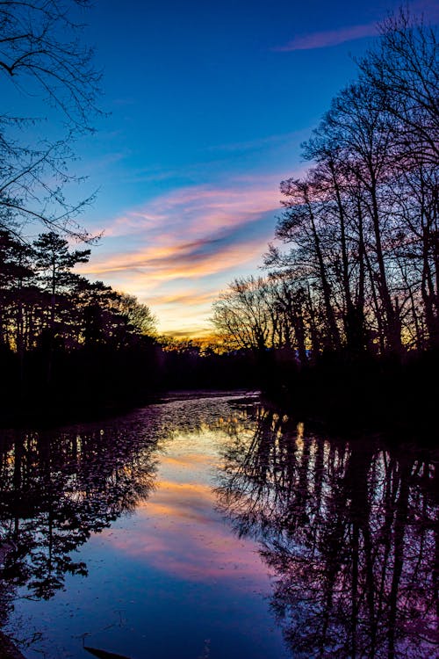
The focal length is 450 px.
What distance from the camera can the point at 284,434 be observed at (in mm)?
17219

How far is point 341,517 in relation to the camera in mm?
7020

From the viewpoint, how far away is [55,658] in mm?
3779

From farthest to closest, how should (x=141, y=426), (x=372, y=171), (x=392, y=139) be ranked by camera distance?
(x=141, y=426) → (x=372, y=171) → (x=392, y=139)

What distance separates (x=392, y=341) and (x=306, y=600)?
12725mm

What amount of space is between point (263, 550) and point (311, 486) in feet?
11.1

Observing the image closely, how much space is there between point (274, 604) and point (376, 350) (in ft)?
58.0

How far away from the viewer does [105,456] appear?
13.2m

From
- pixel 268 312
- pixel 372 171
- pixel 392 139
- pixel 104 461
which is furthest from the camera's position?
pixel 268 312

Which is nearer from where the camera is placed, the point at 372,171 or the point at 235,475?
the point at 235,475

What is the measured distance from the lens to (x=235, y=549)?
6.07 meters

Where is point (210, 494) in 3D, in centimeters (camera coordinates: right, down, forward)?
(-18, 328, 891)

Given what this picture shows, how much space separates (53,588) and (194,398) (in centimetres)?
4265

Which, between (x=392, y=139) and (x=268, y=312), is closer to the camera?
(x=392, y=139)

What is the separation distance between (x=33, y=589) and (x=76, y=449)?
10002mm

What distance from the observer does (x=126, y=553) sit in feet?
19.8

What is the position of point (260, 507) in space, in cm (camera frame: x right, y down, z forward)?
(72, 314, 790)

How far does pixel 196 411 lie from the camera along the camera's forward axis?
30172mm

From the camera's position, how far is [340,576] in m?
5.00

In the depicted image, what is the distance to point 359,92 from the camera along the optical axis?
13234mm

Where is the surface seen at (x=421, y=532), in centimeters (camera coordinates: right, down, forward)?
(275, 275, 609)

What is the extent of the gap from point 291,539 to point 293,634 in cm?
225
